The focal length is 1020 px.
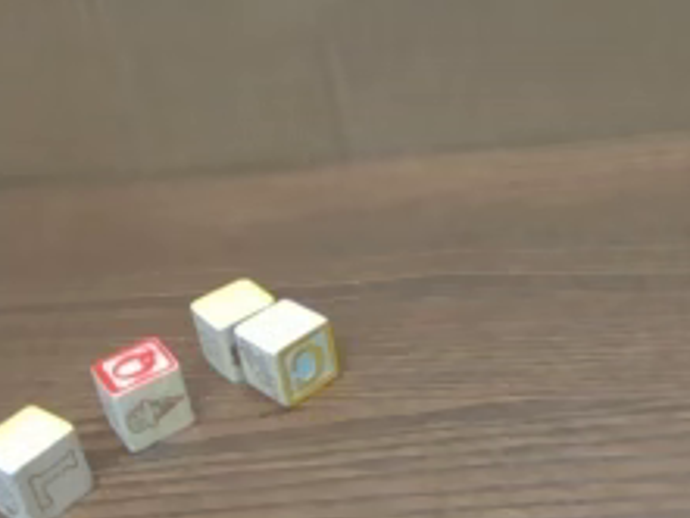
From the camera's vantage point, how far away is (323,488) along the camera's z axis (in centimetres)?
38.7

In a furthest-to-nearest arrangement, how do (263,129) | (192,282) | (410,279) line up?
(263,129) > (192,282) > (410,279)

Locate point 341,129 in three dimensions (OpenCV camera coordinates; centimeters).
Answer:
(-0.1, -8.4, 64.7)

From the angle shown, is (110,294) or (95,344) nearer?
(95,344)

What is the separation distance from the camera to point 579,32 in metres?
0.579

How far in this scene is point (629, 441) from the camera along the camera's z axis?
374mm

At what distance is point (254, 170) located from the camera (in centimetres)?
66.4

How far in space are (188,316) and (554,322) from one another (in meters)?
0.184

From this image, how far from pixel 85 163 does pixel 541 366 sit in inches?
15.83

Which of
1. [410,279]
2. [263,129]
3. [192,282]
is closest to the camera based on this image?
[410,279]

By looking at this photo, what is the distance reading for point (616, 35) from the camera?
575 mm

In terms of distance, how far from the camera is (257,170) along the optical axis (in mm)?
664

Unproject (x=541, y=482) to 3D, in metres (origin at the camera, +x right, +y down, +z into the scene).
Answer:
(0.071, 0.079, 0.366)

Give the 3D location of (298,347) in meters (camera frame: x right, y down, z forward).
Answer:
(-0.019, 0.036, 0.426)

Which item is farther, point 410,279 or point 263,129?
point 263,129

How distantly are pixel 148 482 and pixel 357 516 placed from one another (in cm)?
9.2

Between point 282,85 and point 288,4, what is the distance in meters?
0.054

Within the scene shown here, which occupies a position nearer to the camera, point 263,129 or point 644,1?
point 644,1

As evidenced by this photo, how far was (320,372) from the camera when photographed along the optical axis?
43.8 cm

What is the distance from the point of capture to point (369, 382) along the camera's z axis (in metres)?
0.439

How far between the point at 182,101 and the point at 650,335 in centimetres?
36.2

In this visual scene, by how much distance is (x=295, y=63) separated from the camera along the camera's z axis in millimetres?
633

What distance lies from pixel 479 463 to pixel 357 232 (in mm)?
206
